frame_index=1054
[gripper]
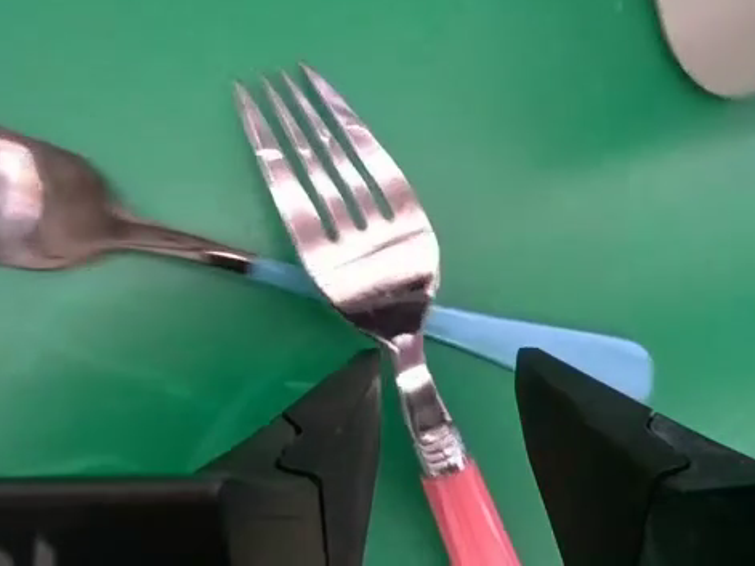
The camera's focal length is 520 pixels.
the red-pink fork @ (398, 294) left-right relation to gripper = left
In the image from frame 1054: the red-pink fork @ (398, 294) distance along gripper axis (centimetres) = 1.1
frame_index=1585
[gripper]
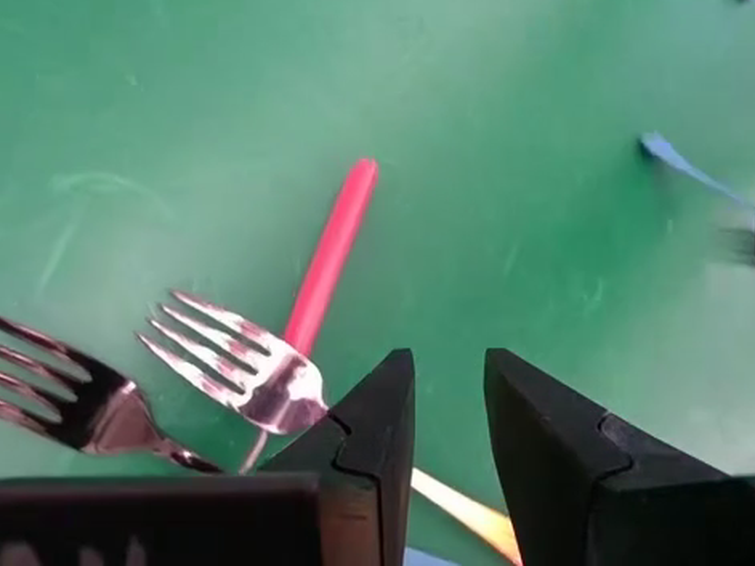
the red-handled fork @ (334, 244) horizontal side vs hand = left
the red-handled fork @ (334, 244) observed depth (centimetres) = 19.1
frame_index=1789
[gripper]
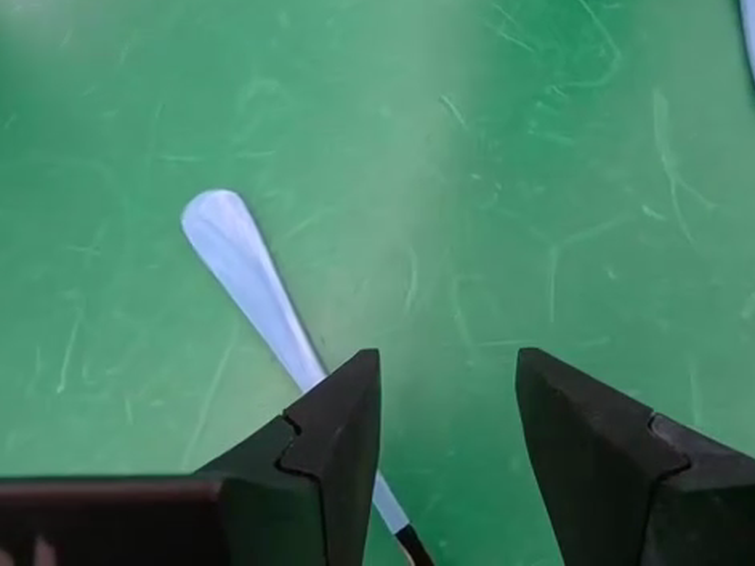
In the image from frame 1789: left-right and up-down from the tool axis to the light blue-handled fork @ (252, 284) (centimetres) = 5.5 to the left / 0.2 up
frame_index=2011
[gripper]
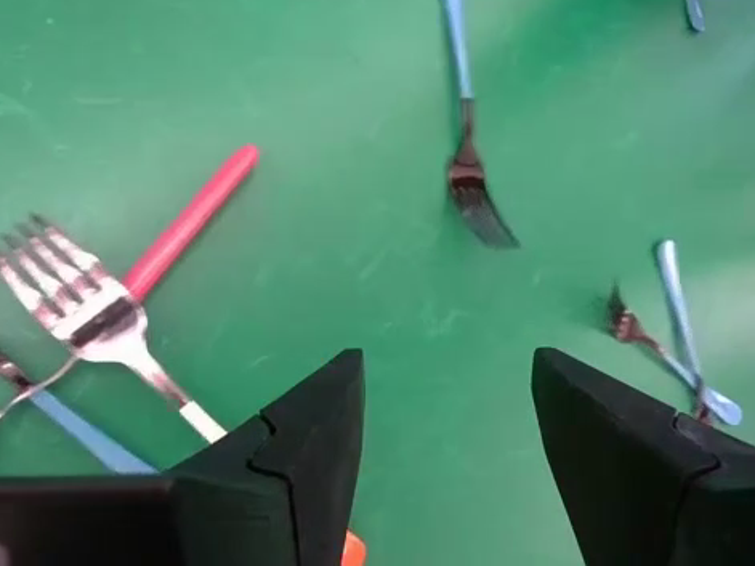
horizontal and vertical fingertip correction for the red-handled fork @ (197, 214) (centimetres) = 9.3 to the left / 1.0 up
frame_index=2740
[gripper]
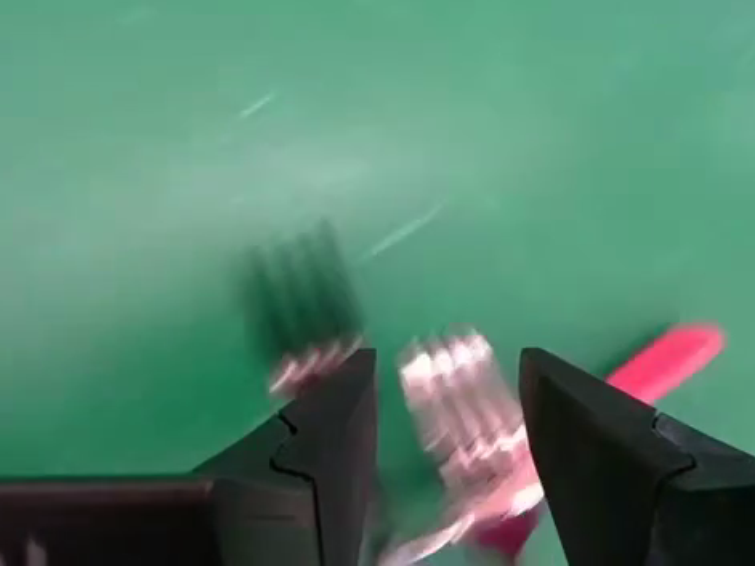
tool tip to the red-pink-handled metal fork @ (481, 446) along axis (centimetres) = 2.6
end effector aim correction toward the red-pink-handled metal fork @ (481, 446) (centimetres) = 1.2 to the right / 3.9 down
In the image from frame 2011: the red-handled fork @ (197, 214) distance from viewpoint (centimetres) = 21.0
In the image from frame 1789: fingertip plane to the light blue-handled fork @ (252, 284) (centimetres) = 4.8
